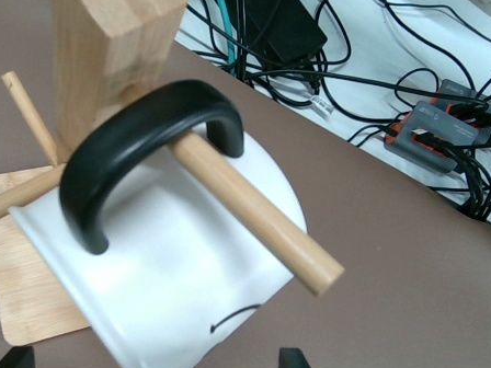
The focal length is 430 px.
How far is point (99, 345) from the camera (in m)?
0.399
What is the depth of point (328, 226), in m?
0.497
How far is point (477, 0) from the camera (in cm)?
67.7
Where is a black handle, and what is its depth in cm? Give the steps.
Pixel: (181, 105)
Edges: (65, 214), (228, 99)
Apparent size = sqrt((228 - 65)^2 + (214 - 99)^2) = 199 px
Actual size ≈ 5.6 cm
Depth = focal length * actual size / apparent size = 430 * 5.6 / 199 = 12.1 cm
